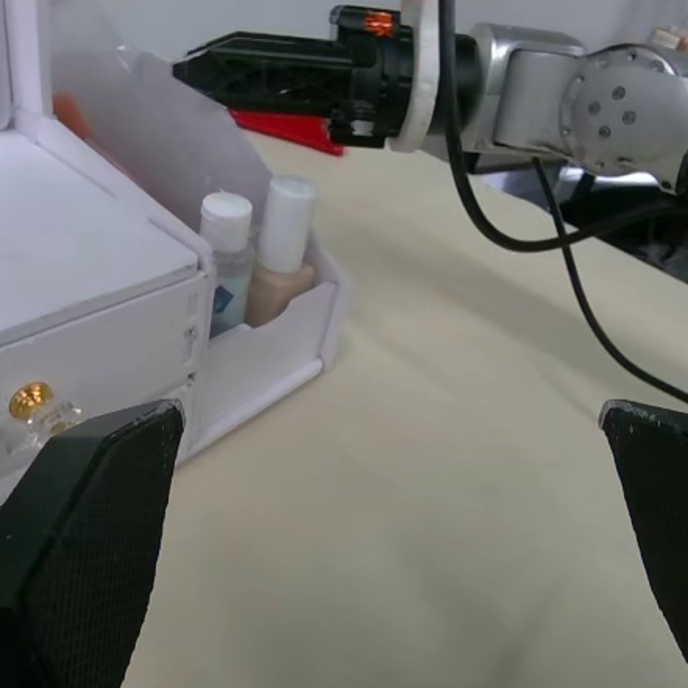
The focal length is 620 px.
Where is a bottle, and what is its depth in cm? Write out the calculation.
Position in the image: (283, 276)
Opposite edges: (276, 316), (301, 178)
Size in pixels = sqrt((301 - 276)^2 + (316 - 178)^2) = 140 px
Physical size: about 7.1 cm
Depth = focal length * physical size / size in pixels = 620 * 7.1 / 140 = 31.4 cm
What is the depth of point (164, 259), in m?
0.227
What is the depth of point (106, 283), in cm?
20.7
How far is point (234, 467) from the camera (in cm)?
31.4
